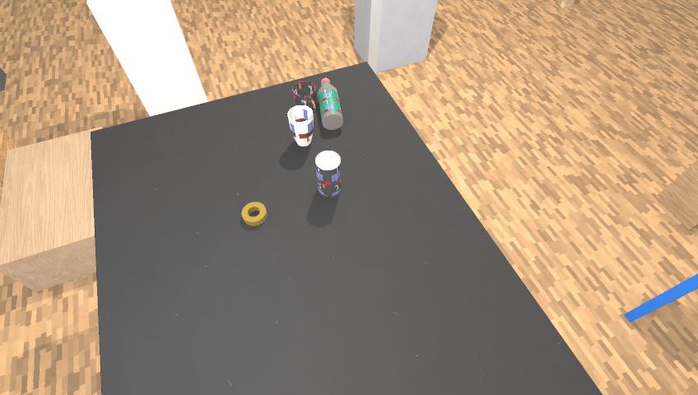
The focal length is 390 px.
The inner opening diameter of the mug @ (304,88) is 7.1cm.
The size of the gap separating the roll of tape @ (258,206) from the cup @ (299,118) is 23.0cm.
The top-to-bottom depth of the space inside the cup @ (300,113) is 10.9cm.
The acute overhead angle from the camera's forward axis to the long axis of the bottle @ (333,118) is 9°.
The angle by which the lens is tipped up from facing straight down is 35°.
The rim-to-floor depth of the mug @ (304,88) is 7.5cm.
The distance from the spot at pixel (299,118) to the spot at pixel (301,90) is 15.3cm.
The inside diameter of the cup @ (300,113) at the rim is 6.6cm.
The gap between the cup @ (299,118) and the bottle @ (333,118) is 4.1cm.
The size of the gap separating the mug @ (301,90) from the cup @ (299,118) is 6.0cm.
